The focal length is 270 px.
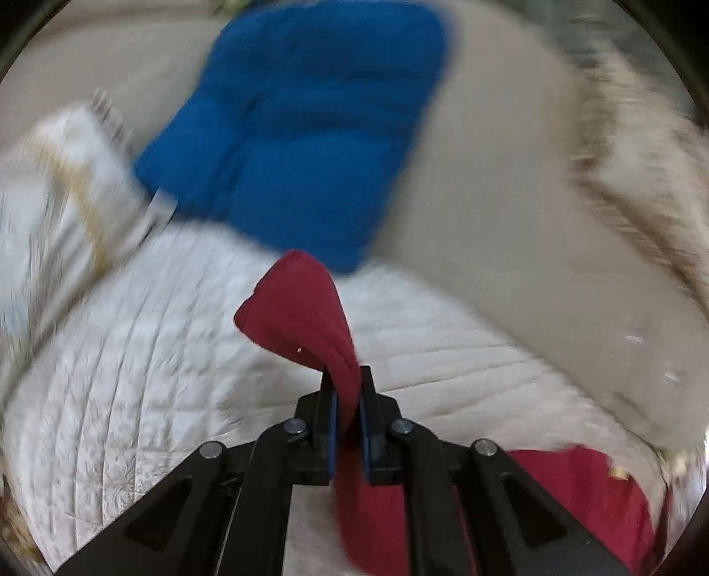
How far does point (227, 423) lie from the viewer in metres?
0.176

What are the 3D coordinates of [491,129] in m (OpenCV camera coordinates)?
(0.193, -0.225, 0.260)

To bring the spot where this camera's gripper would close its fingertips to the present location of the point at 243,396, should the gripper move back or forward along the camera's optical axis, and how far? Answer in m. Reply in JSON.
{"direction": "forward", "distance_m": 0.066}

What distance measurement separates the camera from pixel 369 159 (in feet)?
0.877

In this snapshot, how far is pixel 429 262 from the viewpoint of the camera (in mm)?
389

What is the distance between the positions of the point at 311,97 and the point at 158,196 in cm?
25.4

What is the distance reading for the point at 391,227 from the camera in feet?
1.307

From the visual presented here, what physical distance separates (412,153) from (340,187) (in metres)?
0.139

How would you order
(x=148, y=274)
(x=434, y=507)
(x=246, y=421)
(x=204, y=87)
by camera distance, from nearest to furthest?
(x=434, y=507) < (x=246, y=421) < (x=148, y=274) < (x=204, y=87)

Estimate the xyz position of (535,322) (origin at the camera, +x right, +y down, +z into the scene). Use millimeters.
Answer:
(277, 29, 319)

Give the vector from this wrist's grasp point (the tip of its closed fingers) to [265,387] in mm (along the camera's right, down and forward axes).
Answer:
(-63, 34, 76)

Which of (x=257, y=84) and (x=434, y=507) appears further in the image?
(x=257, y=84)

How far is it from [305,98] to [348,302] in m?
0.273

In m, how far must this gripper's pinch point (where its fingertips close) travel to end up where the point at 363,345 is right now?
0.133

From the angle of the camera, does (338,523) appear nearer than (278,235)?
Yes

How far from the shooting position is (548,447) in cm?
20.4

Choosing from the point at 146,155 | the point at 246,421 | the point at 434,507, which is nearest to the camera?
the point at 434,507

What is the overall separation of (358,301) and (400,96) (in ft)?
0.813

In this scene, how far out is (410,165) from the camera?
0.339m

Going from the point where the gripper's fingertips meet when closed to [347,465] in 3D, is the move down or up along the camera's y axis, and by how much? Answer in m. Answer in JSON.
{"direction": "down", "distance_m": 0.034}

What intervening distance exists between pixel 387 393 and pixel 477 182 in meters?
0.286

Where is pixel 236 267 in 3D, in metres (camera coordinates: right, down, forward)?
(-0.126, -0.042, 0.303)

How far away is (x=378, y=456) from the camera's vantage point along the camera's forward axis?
7.1 cm

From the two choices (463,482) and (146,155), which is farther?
(146,155)

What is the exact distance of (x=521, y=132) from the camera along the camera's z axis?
0.785 feet

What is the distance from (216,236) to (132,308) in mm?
159

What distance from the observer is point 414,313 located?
1.040 ft
